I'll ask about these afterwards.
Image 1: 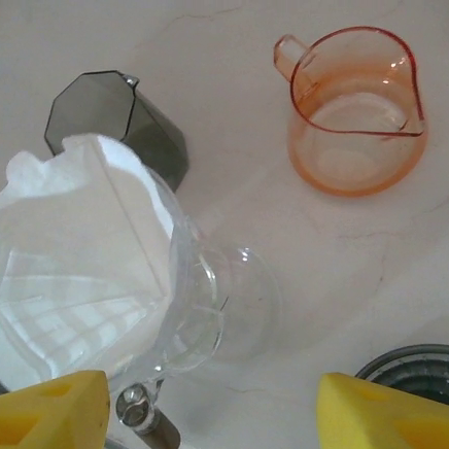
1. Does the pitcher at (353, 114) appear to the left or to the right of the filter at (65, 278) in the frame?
right
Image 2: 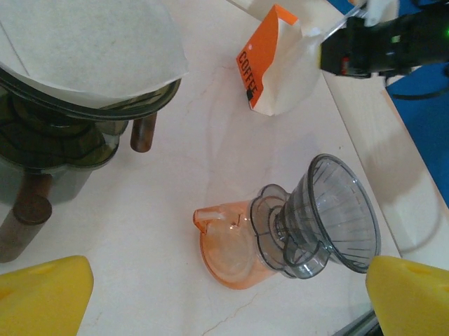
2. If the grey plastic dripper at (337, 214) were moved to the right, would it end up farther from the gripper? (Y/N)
Y
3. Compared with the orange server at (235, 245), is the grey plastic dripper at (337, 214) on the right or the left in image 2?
right
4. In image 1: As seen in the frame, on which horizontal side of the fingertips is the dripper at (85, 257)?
left
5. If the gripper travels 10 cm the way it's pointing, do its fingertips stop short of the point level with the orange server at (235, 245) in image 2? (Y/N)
Y
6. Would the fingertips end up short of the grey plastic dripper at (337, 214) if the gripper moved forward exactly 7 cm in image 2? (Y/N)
Y
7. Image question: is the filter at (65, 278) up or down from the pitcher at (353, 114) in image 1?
down
